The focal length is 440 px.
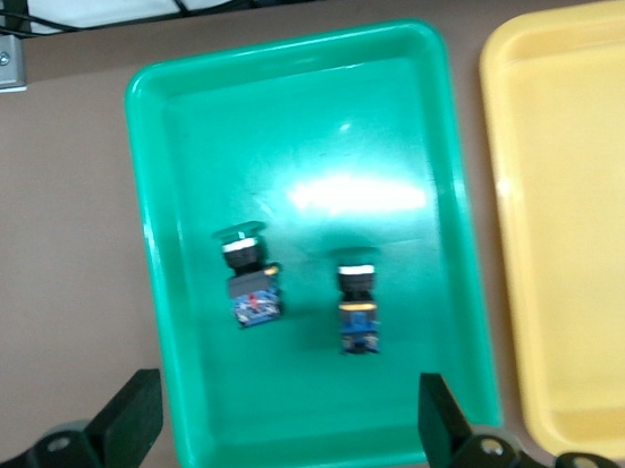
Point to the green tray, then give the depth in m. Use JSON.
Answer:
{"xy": [174, 109], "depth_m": 0.365}

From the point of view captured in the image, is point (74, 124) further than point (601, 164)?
Yes

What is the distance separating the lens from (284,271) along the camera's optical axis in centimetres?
36.3

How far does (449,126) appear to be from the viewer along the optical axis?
327mm

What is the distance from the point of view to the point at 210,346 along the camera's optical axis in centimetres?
36.9

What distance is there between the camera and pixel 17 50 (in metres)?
0.373

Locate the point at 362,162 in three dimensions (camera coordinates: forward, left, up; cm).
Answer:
(35.4, -4.0, 5.8)

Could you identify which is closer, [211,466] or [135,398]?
[135,398]

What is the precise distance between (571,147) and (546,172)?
0.028 m

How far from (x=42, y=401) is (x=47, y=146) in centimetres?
21.9

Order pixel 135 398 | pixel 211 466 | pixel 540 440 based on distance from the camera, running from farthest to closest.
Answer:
pixel 211 466, pixel 540 440, pixel 135 398

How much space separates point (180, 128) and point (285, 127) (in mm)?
87

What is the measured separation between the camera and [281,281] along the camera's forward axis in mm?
363

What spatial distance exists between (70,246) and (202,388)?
0.164 m

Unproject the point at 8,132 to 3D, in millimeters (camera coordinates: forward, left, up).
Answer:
(379, 261, 88)

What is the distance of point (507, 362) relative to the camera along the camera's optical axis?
345 millimetres

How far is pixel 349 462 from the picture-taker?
1.119 feet

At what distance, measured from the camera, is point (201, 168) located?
0.365m
